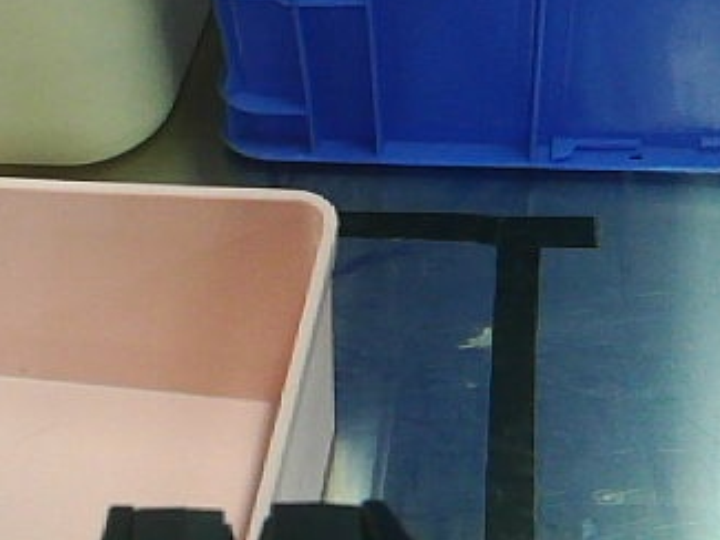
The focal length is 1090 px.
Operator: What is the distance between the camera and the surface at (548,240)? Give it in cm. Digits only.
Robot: 45.1
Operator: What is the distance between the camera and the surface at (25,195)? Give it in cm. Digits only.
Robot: 34.4
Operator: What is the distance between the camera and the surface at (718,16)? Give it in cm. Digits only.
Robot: 41.9
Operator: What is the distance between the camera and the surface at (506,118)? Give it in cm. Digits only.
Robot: 46.6
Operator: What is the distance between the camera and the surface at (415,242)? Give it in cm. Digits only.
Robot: 45.6
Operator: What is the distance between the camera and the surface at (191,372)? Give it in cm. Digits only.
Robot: 39.0
